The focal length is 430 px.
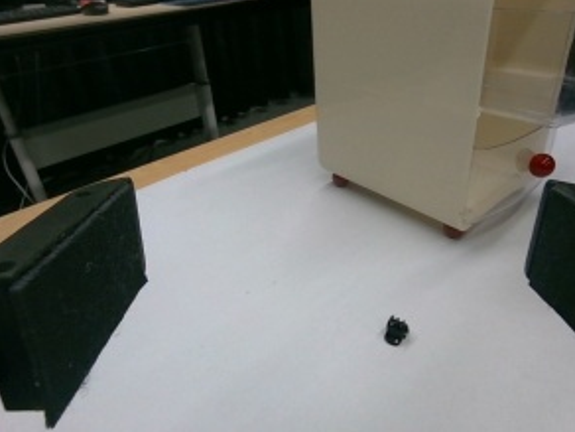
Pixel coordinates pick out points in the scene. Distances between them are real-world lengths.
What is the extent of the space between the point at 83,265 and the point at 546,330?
0.258 metres

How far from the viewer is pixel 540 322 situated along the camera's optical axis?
24.8 centimetres

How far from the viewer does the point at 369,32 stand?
30.0cm

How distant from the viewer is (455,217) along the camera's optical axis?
0.306 metres

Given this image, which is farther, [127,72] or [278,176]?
[127,72]

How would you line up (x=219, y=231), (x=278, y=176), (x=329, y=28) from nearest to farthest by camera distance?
(x=329, y=28) < (x=219, y=231) < (x=278, y=176)

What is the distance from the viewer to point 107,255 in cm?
8.2

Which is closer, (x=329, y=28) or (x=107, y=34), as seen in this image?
(x=329, y=28)

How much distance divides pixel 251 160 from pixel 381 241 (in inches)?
8.15

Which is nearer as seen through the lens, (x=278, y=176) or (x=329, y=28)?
(x=329, y=28)

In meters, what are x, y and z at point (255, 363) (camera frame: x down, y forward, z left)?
(0.084, 0.244, 0.018)

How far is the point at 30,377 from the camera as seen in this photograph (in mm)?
64

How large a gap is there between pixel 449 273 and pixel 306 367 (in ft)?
0.412

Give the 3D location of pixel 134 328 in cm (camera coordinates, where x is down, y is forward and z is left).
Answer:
(7.2, 27.7, 9.7)

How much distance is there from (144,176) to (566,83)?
0.434 metres

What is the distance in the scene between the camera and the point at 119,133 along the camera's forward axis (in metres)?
1.756

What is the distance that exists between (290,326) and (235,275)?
6.8 cm

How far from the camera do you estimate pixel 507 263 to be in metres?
0.298

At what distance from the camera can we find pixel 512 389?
0.213 meters

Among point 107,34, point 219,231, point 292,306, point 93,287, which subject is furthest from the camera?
point 107,34

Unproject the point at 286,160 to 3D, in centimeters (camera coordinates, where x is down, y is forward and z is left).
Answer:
(-6.1, 47.8, 0.1)

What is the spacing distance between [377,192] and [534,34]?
169mm

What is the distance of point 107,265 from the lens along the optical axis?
0.269 ft
